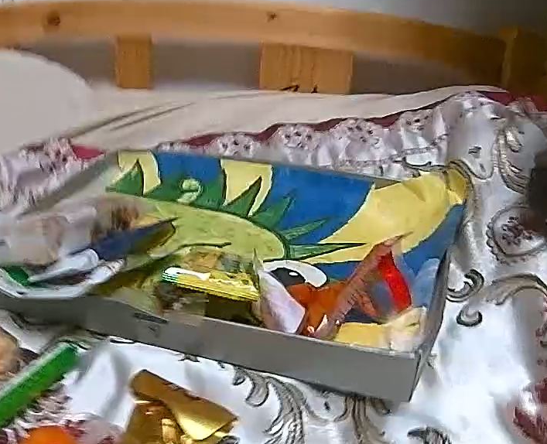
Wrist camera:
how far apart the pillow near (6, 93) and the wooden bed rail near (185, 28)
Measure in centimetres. Estimated: 23.7 cm.
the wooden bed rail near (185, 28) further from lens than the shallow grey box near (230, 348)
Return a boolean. true
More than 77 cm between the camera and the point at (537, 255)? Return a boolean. false
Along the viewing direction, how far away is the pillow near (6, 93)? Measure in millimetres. The pillow near (6, 93) sits about 650 mm away.
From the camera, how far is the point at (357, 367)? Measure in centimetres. I'd estimate 31.6 cm.
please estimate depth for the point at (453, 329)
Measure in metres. 0.388 m or so.
